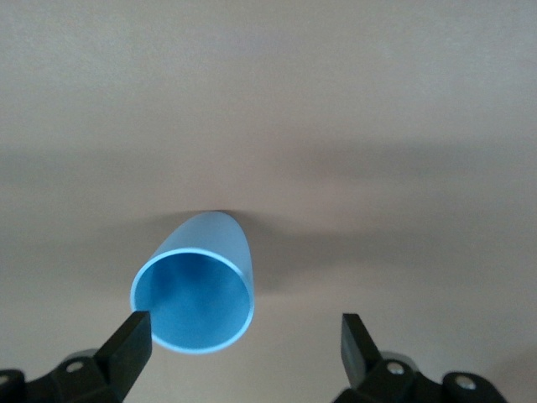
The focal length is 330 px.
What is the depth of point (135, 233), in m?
0.302
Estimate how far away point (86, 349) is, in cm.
34.4
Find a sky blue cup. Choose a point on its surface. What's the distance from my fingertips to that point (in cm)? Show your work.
Where the fingertips would meet: at (249, 321), depth ≈ 16.4 cm
Sky blue cup: at (195, 285), depth ≈ 28.0 cm
Ahead = object depth - fingertip depth = 28.0 - 16.4 = 11.6 cm
Right of the fingertips ≈ -5.4 cm
Down from the fingertips ≈ 1.1 cm
Straight-line distance = √(ahead² + right² + down²) = √(11.6² + (-5.4)² + 1.1²) = 12.8 cm
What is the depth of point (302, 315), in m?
0.336
